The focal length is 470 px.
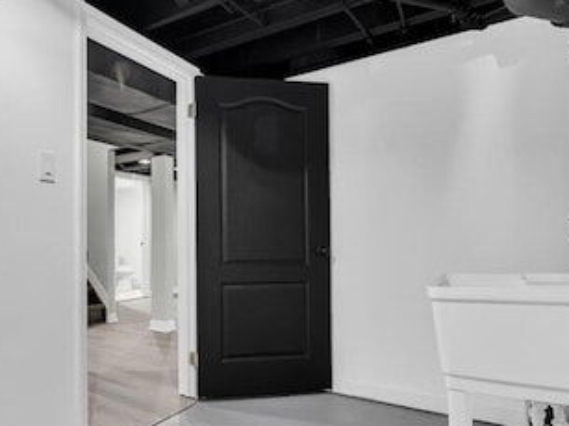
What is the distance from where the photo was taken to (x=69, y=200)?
185 cm

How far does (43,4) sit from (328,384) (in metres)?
2.61

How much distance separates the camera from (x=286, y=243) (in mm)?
2918

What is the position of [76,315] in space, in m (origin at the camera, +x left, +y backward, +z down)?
(0.90, -1.87, 0.45)

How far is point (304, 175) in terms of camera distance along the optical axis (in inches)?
118

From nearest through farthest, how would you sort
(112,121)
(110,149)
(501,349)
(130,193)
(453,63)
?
(501,349) < (453,63) < (112,121) < (110,149) < (130,193)

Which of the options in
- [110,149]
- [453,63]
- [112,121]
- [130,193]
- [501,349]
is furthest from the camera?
[130,193]

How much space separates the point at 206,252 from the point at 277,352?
74 centimetres

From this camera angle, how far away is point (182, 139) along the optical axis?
9.34 ft

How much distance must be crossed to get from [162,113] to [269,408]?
8.26 ft

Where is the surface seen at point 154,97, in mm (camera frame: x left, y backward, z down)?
(968, -3354, -859)

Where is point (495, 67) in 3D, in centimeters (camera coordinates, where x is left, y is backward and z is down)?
(-101, -276, -74)

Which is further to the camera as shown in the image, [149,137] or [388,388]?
[149,137]

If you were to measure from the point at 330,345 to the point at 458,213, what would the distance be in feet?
3.46

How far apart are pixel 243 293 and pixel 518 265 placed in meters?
1.38

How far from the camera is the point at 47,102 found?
5.75 feet

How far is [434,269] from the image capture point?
9.37 ft

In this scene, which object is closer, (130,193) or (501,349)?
(501,349)

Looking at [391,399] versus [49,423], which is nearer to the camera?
[49,423]

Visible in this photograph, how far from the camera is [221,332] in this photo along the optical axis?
9.05 feet

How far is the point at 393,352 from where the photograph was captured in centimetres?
291

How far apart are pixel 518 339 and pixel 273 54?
2.18 metres

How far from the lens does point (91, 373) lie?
3.10 m
